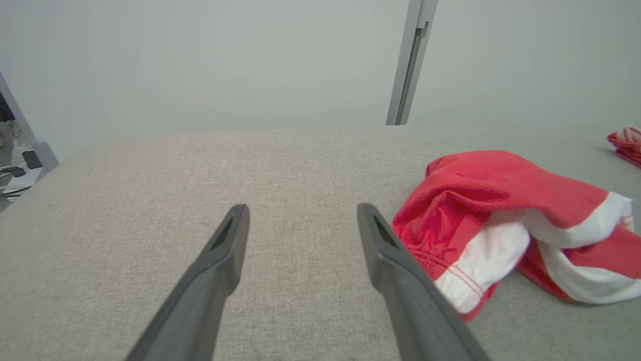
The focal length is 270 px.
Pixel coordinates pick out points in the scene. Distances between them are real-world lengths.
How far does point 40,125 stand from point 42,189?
490mm

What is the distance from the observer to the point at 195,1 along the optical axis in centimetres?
52.9

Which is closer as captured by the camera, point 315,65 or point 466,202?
point 466,202

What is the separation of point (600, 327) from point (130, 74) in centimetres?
82.2

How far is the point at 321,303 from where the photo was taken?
19.7cm

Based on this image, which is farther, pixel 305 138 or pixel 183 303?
pixel 305 138

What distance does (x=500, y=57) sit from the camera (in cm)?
69.6

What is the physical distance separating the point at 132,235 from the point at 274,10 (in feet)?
1.738

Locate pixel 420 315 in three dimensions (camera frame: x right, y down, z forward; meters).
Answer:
(0.023, 0.031, 0.064)

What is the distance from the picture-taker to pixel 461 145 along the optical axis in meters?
0.399

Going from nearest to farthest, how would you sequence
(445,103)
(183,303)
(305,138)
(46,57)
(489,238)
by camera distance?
1. (183,303)
2. (489,238)
3. (305,138)
4. (46,57)
5. (445,103)

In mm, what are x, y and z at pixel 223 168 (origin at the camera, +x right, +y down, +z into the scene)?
(-121, -15, 335)

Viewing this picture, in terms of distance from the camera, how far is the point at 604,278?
0.619 ft

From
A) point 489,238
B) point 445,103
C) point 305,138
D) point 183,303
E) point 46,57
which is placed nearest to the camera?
point 183,303

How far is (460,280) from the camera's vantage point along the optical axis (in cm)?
15.3

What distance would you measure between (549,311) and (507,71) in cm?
72.6

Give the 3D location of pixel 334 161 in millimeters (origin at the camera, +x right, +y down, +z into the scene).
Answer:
(18, -25, 352)

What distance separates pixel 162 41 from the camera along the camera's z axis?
559 mm

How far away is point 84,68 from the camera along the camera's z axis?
0.561m

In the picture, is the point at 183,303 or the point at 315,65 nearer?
the point at 183,303

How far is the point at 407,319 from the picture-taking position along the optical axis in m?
0.065

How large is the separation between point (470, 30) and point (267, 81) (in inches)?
19.89

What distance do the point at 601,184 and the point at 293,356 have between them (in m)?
0.422
